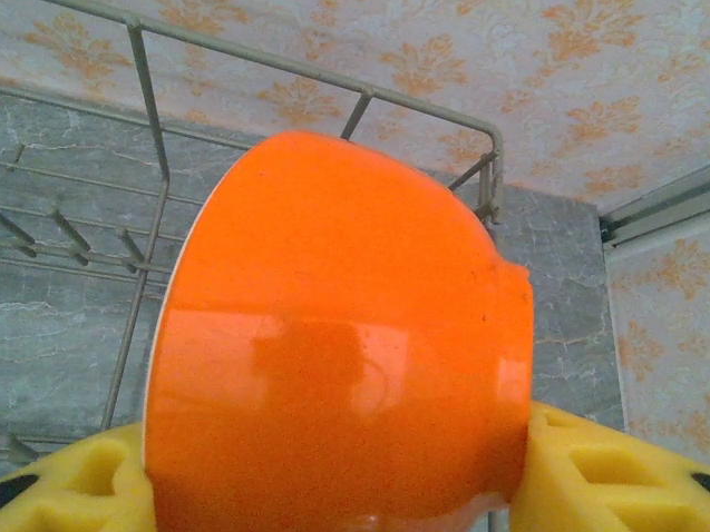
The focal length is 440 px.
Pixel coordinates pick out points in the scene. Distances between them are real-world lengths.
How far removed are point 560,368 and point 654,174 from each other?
0.192 metres

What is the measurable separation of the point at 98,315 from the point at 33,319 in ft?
0.113

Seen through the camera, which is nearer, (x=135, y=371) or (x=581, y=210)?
(x=135, y=371)

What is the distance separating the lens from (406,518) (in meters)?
0.074

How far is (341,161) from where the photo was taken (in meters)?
0.088

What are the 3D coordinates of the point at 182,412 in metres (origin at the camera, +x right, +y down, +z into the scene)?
(-0.026, 0.022, 0.065)

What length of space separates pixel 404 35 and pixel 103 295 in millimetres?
245

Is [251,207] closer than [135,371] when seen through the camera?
Yes

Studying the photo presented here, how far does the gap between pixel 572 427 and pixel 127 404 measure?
26.3 cm

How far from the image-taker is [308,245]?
74mm

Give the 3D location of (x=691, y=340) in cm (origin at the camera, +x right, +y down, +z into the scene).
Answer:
(29.9, 6.6, 38.1)

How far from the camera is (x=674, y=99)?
290 millimetres

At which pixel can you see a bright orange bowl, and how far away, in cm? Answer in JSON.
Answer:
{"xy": [332, 333], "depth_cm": 7.0}

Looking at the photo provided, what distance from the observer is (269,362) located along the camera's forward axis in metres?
0.067

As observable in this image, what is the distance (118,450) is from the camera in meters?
0.072

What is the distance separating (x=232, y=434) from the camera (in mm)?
66

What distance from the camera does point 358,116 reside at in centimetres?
18.5

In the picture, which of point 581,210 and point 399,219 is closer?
point 399,219
